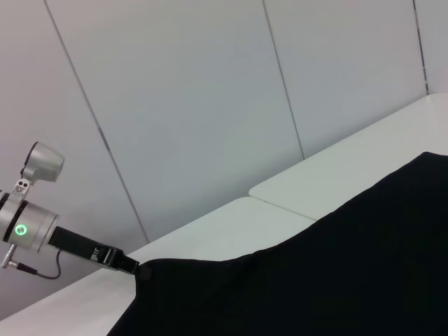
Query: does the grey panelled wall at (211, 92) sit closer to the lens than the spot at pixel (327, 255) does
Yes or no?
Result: No
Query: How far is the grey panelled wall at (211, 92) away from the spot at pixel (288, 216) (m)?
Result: Approx. 0.293 meters
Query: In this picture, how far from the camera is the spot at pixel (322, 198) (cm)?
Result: Approx. 72.2 centimeters
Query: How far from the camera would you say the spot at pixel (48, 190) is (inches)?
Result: Approx. 29.1 inches
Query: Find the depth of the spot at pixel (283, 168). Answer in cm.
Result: Approx. 93.5 centimeters
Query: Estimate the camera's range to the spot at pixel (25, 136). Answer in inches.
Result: Approx. 27.7 inches
